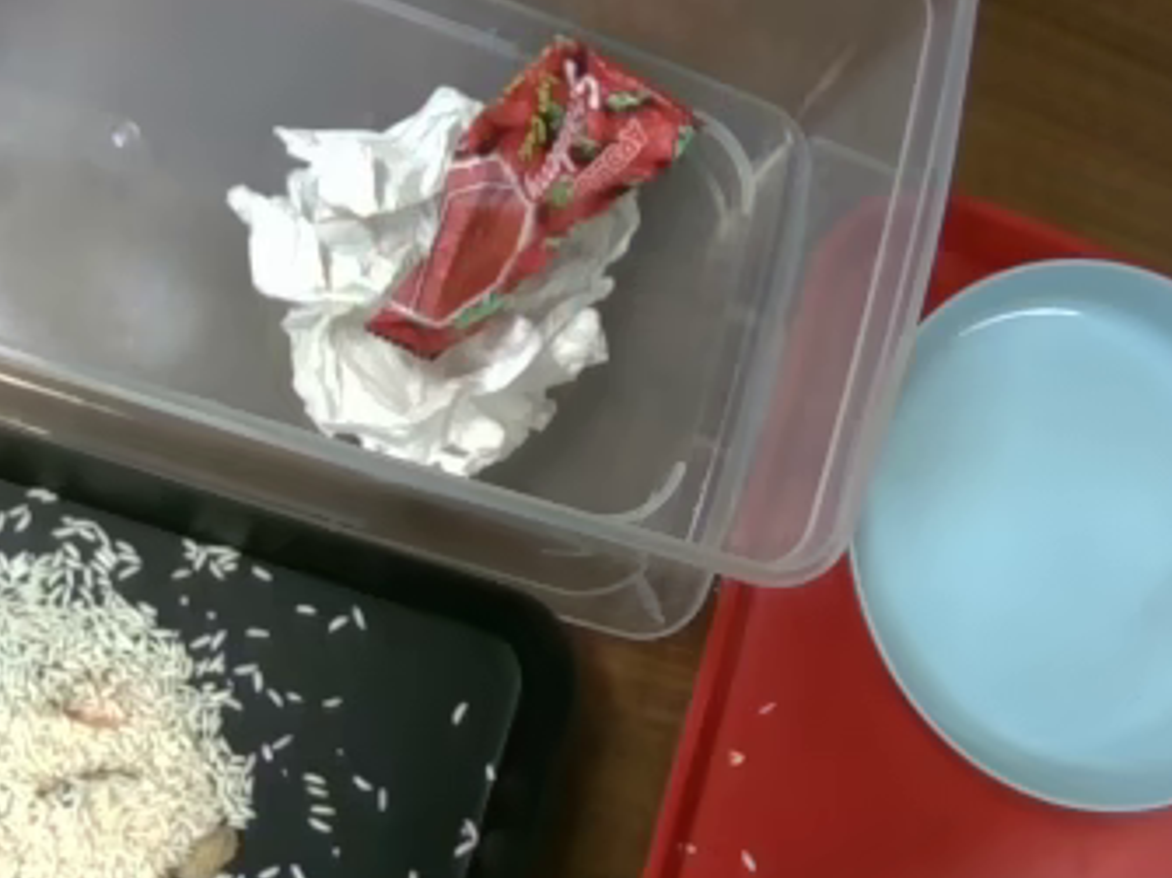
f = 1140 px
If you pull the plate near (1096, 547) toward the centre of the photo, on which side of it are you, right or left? left
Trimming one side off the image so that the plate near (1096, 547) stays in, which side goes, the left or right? left
